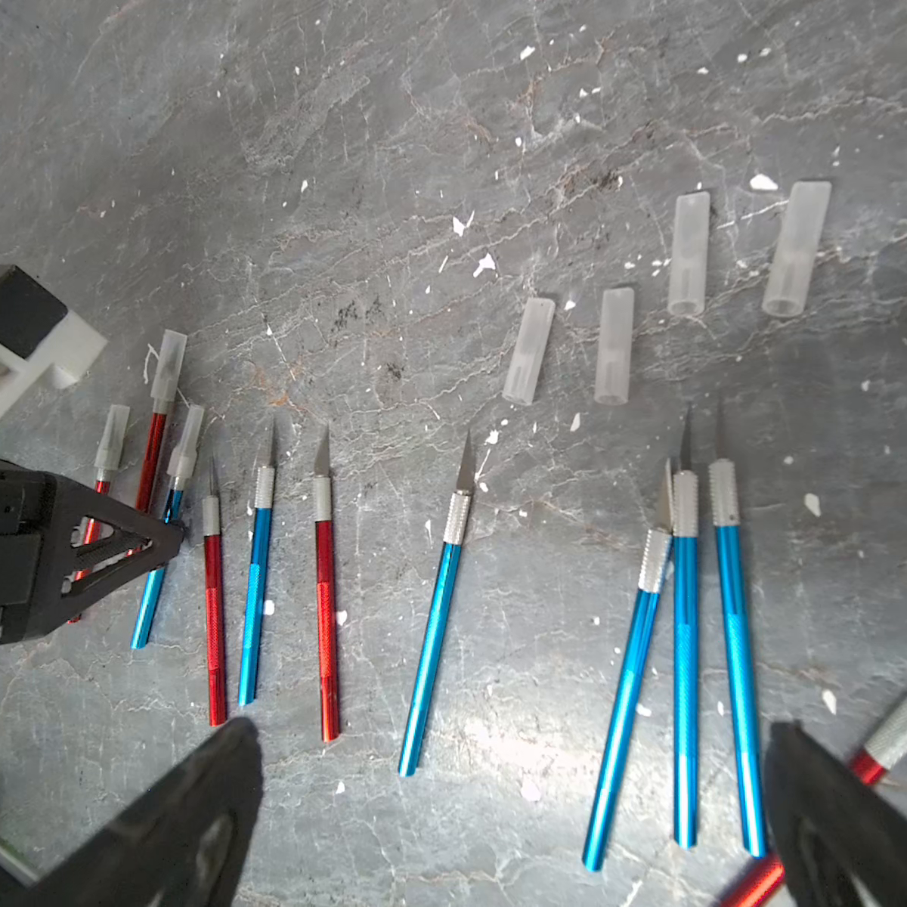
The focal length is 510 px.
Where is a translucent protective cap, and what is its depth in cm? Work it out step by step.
Position in the image: (618, 300)
Endpoints: (610, 405), (619, 288)
Size in pixels = √((619 − 610)² + (405 − 288)²) = 117 px
Real size ≈ 4.3 cm
Depth = focal length × real size ÷ size in pixels = 510 × 4.3 ÷ 117 = 18.7 cm
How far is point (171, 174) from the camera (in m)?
0.342
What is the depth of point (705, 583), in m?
0.176
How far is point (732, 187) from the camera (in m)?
0.184
